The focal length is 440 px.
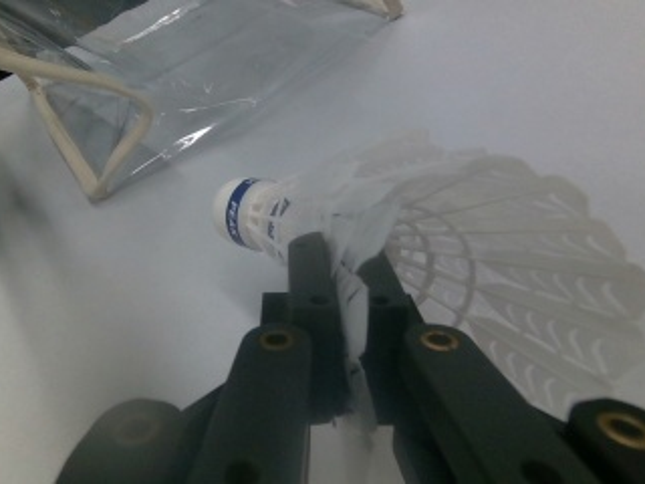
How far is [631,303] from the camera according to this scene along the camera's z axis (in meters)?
0.147

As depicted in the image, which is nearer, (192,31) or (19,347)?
(19,347)

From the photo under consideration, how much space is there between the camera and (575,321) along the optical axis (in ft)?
0.473

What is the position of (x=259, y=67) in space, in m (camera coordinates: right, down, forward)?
(-0.046, -0.126, 0.313)

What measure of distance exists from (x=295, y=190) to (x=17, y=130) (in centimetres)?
30.9

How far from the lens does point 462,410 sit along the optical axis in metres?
0.057

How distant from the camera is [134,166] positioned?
27.3 centimetres

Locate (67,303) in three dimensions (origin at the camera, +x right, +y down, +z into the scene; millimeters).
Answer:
(-132, 32, 216)

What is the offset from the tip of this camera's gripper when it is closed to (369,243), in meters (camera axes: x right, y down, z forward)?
(0.011, -0.006, 0.002)

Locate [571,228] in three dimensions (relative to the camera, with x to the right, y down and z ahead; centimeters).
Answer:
(8.7, -0.5, 16.0)

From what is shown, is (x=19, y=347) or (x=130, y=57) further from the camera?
(x=130, y=57)

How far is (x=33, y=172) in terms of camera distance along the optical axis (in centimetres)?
29.8

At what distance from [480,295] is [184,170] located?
0.186 m

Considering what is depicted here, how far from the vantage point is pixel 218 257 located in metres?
0.213

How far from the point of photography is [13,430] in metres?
0.179

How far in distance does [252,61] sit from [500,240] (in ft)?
0.785

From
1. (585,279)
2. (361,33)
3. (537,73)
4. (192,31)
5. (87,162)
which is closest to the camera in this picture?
(585,279)

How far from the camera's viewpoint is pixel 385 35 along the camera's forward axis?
0.301m

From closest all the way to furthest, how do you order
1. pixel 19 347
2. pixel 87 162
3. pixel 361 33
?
1. pixel 19 347
2. pixel 87 162
3. pixel 361 33

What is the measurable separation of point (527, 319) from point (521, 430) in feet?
0.339

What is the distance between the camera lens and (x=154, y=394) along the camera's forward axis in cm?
17.5

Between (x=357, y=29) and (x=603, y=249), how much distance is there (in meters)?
0.231

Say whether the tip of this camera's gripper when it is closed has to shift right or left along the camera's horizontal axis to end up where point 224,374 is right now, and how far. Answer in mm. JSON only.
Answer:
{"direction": "left", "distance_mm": 40}

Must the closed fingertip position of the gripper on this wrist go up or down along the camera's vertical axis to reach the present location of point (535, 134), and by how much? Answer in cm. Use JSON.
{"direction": "up", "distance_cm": 5.9}

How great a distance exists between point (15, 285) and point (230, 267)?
0.430 feet

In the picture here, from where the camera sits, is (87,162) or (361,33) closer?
(87,162)

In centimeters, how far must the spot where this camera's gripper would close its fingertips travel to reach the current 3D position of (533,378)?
7.5
